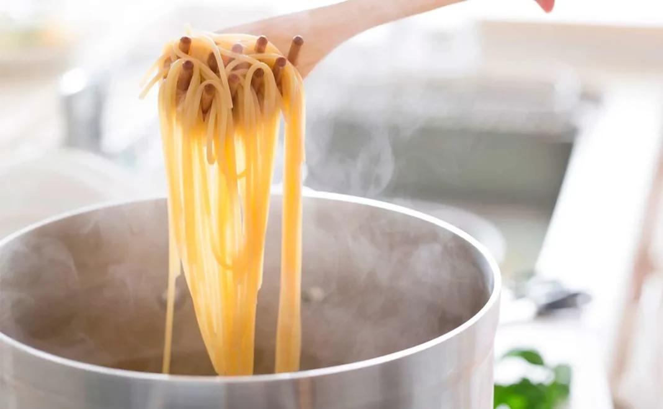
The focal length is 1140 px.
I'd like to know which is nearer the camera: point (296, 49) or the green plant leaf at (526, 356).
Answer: point (296, 49)
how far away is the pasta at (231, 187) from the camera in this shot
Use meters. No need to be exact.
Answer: 0.77
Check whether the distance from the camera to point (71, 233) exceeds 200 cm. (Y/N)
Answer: N
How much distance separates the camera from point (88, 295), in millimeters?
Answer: 785
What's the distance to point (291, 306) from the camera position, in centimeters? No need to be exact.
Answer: 77
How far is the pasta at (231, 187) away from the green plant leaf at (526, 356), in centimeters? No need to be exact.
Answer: 31
